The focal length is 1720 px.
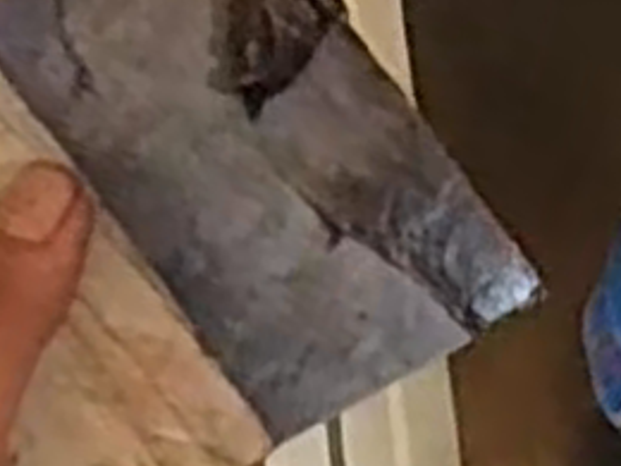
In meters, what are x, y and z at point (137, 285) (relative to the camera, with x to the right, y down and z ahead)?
(-0.031, 0.009, 0.310)

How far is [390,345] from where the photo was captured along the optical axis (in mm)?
321

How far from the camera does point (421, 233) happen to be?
32.2cm

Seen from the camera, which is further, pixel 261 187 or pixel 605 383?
pixel 605 383

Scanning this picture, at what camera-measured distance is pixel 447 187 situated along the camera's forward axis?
1.063ft

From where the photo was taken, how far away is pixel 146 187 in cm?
31.0

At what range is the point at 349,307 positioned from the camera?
318 mm

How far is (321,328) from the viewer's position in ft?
1.040

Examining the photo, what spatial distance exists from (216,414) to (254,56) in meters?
0.065

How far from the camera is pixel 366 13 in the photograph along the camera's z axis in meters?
0.718

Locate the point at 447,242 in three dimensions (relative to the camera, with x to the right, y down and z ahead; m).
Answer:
(0.026, 0.002, 0.323)

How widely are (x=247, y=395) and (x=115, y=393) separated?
0.079ft

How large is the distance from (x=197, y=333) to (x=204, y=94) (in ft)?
0.142

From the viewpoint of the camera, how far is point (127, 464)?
0.307m

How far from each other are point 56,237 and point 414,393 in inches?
15.17

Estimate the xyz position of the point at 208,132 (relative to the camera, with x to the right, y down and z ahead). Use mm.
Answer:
(-19, -18, 312)

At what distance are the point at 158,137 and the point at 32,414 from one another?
0.054 meters

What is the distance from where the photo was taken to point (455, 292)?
322 millimetres

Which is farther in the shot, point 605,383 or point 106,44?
point 605,383
